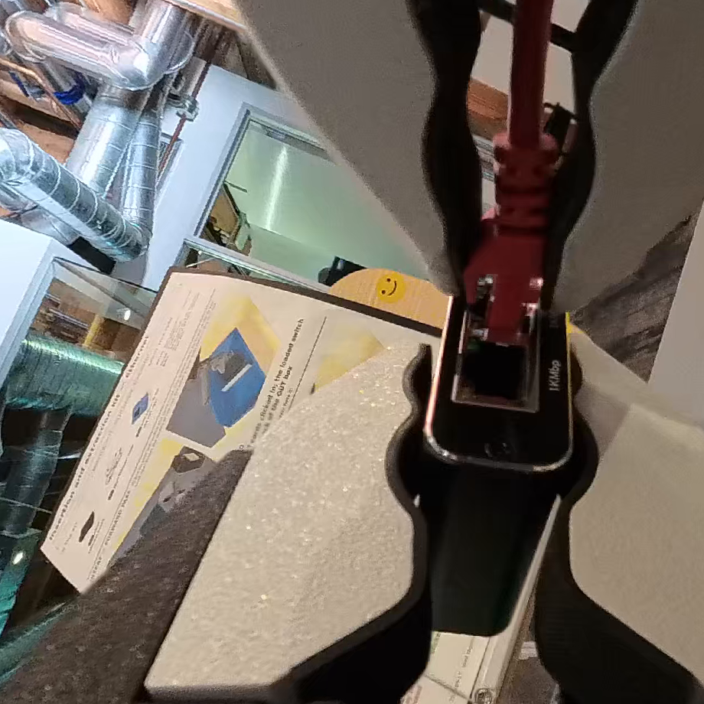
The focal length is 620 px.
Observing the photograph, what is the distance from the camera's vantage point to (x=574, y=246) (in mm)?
81

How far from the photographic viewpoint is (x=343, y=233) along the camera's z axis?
5001mm

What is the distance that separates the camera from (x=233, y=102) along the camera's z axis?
4.411 m

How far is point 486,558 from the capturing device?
0.326ft

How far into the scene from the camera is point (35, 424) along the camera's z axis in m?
4.499

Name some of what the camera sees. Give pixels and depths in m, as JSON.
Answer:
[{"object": "black switch", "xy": [494, 448], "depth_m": 0.087}]

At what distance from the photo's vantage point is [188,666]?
0.222 feet

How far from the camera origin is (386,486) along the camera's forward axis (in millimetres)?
88
